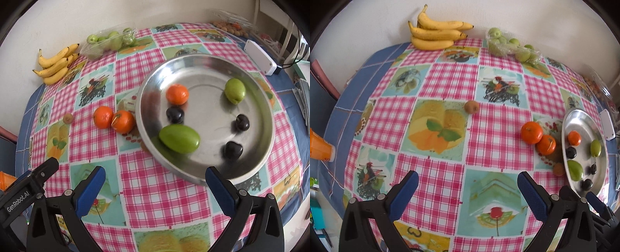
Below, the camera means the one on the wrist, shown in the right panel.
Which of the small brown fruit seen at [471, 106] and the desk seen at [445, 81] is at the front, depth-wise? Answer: The small brown fruit.
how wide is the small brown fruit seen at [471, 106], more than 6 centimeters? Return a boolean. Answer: False
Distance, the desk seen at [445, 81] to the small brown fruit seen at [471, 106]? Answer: 107 millimeters.
